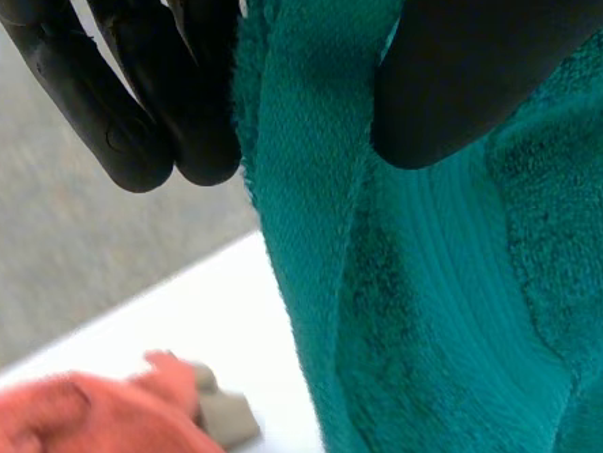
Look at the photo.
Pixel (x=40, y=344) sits 65.9 cm from the camera.
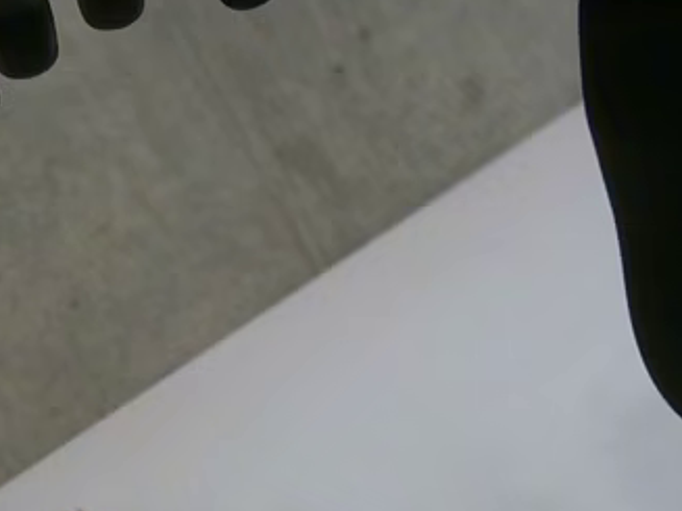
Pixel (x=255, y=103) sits 72.2 cm from the camera.
